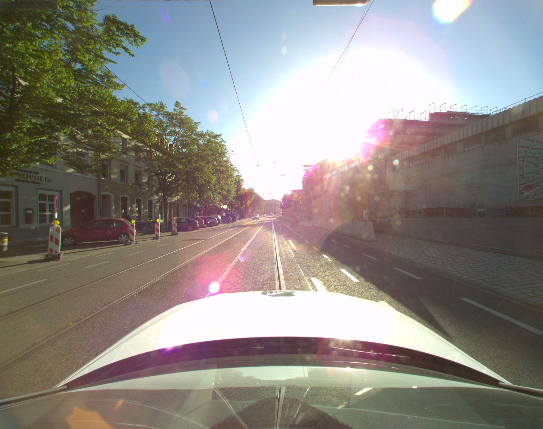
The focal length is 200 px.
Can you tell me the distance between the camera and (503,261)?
556cm

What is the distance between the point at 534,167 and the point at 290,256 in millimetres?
29084

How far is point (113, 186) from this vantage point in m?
19.1

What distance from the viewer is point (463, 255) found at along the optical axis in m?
6.28

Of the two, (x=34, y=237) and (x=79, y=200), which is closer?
(x=34, y=237)

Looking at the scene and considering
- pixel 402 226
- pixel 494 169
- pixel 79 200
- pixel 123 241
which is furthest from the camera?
pixel 494 169

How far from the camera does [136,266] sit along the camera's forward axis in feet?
21.0

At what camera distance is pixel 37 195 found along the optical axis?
1290cm

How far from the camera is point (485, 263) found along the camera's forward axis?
5.39 m

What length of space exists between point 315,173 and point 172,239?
70153mm

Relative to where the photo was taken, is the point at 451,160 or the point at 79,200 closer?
the point at 79,200

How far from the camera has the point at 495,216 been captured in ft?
63.5

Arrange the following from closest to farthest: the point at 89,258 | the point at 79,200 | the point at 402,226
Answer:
the point at 89,258
the point at 402,226
the point at 79,200

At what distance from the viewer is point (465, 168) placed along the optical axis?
26.4 m

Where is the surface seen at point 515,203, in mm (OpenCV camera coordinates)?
(25710, -1013, 21754)

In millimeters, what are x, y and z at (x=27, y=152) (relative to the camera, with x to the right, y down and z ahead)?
(-8905, -2157, 7291)

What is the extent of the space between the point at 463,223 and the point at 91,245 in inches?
976

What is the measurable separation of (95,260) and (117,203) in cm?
1485

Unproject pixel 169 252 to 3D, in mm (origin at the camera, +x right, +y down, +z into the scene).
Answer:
(-4535, 1672, 8685)

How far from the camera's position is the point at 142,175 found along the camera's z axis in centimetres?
2361

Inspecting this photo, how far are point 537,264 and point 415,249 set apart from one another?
2.91 metres

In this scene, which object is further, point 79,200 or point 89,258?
point 79,200

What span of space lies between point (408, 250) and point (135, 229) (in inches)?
555
